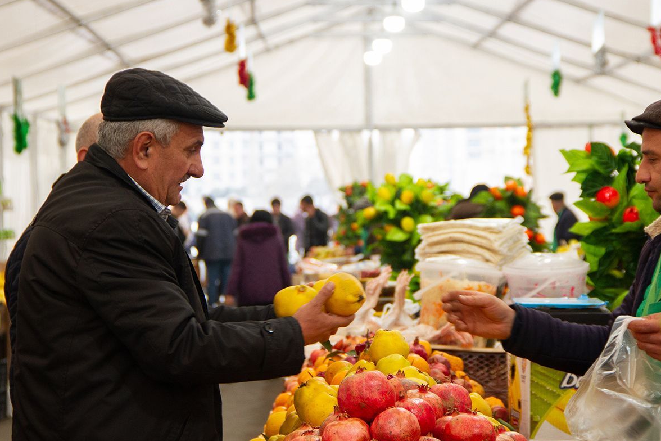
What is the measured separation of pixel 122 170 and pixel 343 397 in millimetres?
737

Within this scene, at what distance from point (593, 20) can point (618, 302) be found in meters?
9.67

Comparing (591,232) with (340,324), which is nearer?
(340,324)

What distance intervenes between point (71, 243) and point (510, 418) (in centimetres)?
173

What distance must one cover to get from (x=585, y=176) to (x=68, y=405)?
2.42m

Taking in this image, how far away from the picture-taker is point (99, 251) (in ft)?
4.82

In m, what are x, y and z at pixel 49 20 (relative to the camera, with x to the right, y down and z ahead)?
(-3.55, -2.53, 9.27)

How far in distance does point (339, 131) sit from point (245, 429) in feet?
36.9

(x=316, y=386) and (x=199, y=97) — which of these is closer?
(x=199, y=97)

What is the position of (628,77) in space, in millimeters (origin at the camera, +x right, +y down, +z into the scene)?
(5616, -2698, 13611)

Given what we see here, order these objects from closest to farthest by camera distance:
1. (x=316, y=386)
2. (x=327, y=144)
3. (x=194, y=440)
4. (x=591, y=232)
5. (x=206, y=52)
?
(x=194, y=440) → (x=316, y=386) → (x=591, y=232) → (x=206, y=52) → (x=327, y=144)

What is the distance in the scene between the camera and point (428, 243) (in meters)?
3.70

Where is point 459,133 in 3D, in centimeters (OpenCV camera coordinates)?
(288, -195, 1617)

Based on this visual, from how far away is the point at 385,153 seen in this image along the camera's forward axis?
1591 centimetres

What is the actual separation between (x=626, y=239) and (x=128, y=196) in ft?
7.08

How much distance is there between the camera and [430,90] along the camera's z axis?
15746 millimetres

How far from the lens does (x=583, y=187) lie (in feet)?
10.4

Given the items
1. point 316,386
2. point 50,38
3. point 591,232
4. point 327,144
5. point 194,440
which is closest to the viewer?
point 194,440

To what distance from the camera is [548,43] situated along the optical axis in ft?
44.0

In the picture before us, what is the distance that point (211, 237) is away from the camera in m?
10.3

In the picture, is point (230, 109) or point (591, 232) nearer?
point (591, 232)

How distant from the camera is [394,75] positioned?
15.8 metres

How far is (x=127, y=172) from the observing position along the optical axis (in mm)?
1640
